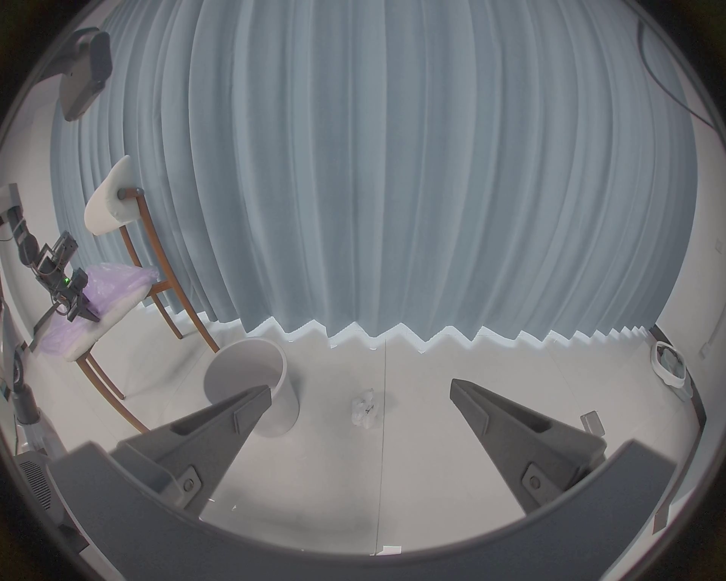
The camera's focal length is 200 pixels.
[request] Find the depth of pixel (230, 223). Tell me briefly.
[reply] About 58.0 centimeters.
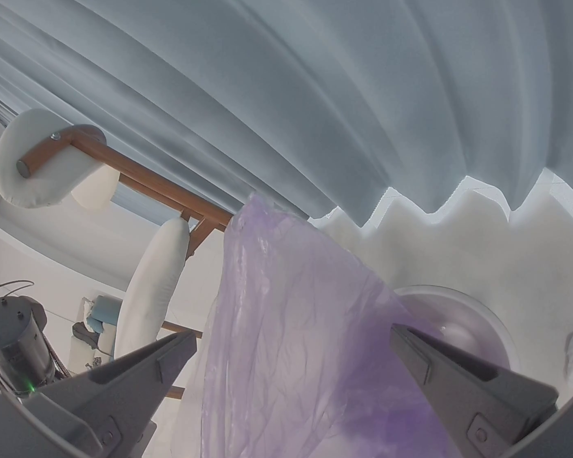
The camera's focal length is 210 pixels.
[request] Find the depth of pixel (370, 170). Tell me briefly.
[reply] About 45.9 centimeters.
